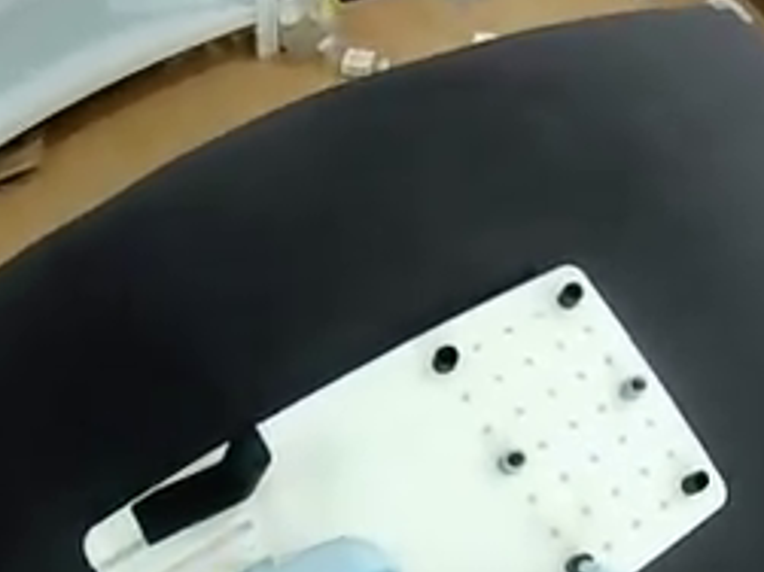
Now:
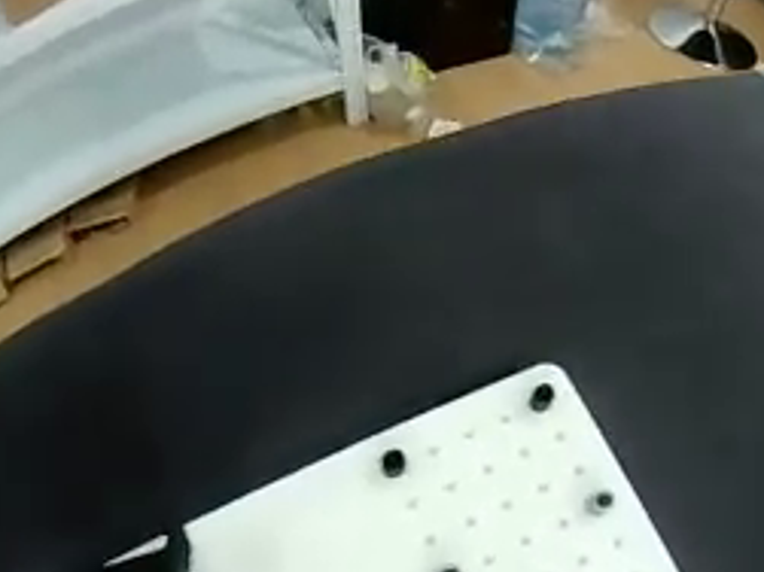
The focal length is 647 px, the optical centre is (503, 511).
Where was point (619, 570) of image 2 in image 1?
[654, 447]
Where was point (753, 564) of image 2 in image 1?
[760, 439]
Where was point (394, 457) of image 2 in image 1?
[447, 353]
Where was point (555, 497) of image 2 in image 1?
[592, 384]
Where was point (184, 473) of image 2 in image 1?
[225, 386]
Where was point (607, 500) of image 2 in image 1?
[639, 384]
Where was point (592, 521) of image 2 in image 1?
[625, 405]
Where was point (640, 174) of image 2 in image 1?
[623, 97]
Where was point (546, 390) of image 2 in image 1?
[574, 288]
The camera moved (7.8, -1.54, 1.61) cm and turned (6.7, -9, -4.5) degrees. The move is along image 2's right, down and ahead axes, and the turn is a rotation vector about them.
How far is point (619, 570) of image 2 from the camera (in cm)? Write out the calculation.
Same point in image 1: (654, 447)
Lens distortion: small
Corrected for the turn = (654, 447) rotated by (-6.7, 9, 4.5) degrees = (767, 538)
Disparity in x = 767 - 619 = 148 px
Pixels from centre = 767 - 503 = 264 px
Depth = (focal length · move right - pixels from centre · move ahead) / disparity = (647 · 7.8 - 264 · 1.61) / 148 = (5046.6 - 425.04) / 148 = 4621.56 / 148 = 31.2 cm
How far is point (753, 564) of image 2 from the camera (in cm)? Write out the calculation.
Same point in image 1: (760, 439)
Lens distortion: too large to triangulate
Depth by eye ≈ 31.6 cm
